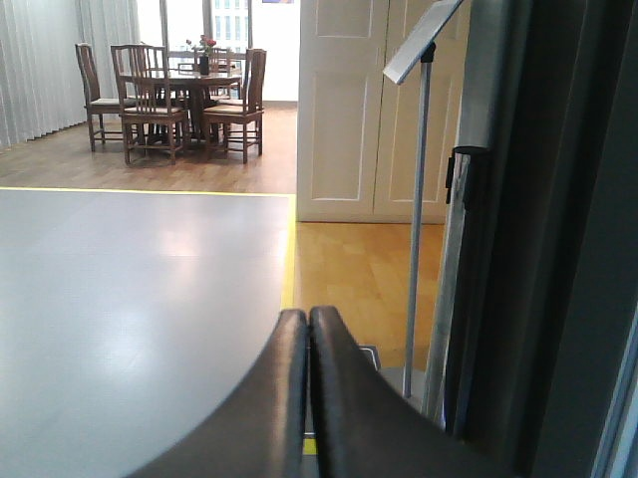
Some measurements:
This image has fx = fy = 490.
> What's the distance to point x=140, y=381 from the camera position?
1.49 m
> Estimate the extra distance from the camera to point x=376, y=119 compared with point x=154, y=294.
0.57 m
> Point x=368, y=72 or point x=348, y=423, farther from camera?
point x=368, y=72
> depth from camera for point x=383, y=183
2.63 m
